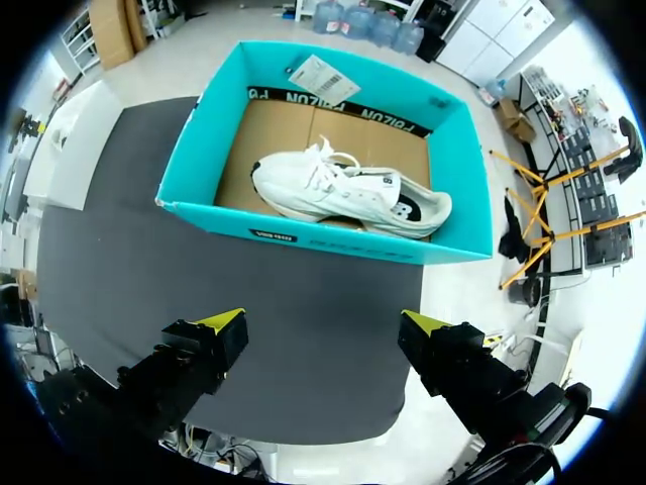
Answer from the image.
point (392,412)-point (459,99) closer to camera ... Point (459,99)
point (279,141)-the all-white shoe at (349,191) closer to camera ... The all-white shoe at (349,191)
point (332,296)-point (482,99) closer to camera ... Point (332,296)
